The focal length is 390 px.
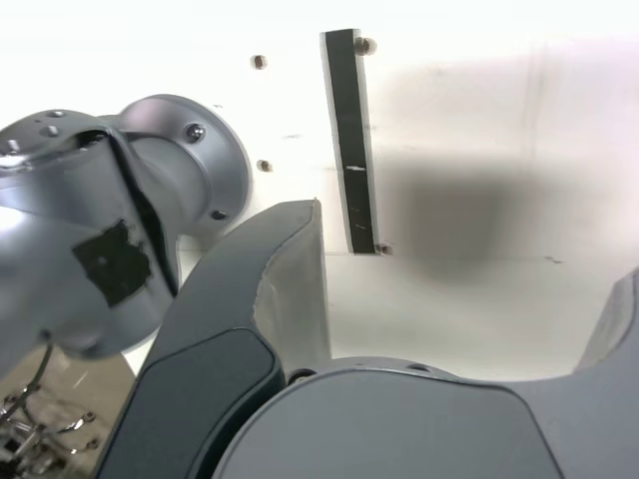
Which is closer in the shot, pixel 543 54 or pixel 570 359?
pixel 543 54

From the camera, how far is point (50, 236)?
6.31 inches

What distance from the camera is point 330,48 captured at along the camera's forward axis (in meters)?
0.22

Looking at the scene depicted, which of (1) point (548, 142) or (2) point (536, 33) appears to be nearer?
(2) point (536, 33)

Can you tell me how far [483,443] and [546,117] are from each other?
21.5cm

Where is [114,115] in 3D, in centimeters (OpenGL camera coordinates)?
(-14.2, 8.8, -27.3)

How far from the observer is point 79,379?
2.07 metres

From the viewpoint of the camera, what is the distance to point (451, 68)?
0.21m

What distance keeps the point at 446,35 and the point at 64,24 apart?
23.5 cm

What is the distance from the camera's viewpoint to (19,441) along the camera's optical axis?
7.686ft

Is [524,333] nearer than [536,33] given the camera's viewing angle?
No

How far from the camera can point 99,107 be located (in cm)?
27.4

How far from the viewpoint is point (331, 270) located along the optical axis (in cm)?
30.7

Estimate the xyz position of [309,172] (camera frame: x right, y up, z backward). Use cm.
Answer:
(-0.5, 4.6, -26.4)

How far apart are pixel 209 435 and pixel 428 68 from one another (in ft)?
0.70

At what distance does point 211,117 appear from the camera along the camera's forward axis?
0.831ft

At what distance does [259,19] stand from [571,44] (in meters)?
0.16

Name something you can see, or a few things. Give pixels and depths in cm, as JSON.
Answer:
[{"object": "strip", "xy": [348, 140], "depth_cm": 24.6}]
